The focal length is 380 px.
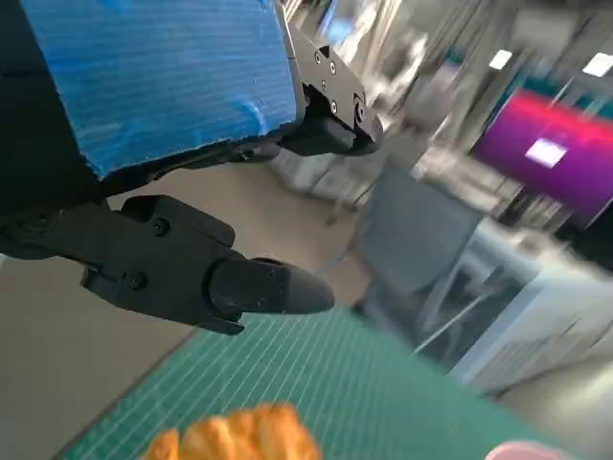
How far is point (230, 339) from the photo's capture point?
332 millimetres

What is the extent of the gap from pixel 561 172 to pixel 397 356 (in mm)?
1216

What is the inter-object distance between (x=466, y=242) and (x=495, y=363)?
72.9 centimetres

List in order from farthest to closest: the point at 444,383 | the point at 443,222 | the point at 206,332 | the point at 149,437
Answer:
the point at 443,222
the point at 444,383
the point at 206,332
the point at 149,437

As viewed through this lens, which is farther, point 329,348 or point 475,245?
point 475,245

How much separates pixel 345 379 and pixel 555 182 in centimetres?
131.1

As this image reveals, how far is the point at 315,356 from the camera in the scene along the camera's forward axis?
1.225 ft

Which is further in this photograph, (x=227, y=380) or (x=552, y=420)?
(x=552, y=420)

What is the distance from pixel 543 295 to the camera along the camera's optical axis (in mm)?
1185

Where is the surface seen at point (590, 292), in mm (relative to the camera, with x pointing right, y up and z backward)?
(1049, -222, -1368)

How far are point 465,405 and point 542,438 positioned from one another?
0.391ft

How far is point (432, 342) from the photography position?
1279mm

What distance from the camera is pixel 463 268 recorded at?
1063 mm

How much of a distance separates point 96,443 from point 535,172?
5.039 feet

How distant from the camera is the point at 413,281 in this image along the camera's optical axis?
1109mm

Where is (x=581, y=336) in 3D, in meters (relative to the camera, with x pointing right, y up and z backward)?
(1.314, -0.496, -1.767)

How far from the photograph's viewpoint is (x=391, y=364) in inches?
16.75

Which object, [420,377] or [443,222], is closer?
[420,377]

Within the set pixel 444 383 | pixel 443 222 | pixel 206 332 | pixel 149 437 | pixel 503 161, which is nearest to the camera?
pixel 149 437

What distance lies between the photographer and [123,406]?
0.775 ft

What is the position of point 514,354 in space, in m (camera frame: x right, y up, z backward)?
(0.823, -0.478, -1.464)

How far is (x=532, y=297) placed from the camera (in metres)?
1.172

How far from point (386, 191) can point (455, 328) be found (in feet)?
1.739
